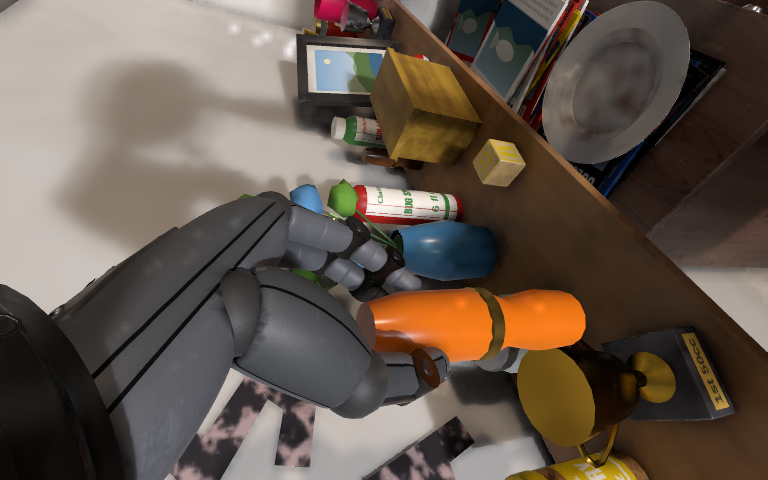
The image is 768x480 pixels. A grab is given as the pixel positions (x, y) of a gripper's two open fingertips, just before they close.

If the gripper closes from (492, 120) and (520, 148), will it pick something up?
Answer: No

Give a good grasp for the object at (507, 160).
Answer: [[503, 200], [509, 128]]

